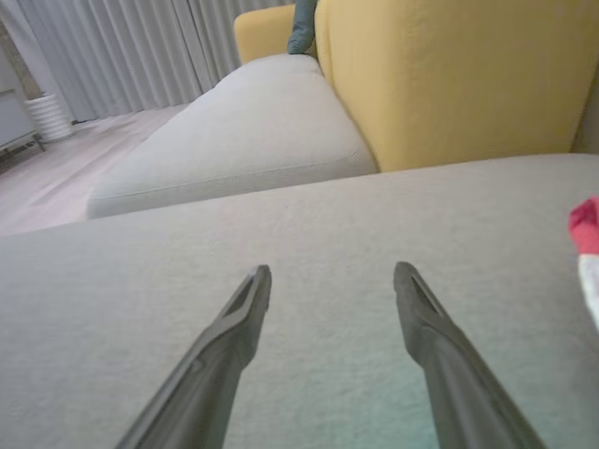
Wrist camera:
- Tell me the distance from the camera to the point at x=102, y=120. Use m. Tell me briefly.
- 3.60 m.
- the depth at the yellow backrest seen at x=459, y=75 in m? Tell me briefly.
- Looks like 0.42 m.
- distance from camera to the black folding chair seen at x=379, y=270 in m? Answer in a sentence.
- This image doesn't seem to have a black folding chair in it.
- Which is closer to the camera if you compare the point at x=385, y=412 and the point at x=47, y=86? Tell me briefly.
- That would be the point at x=385, y=412.
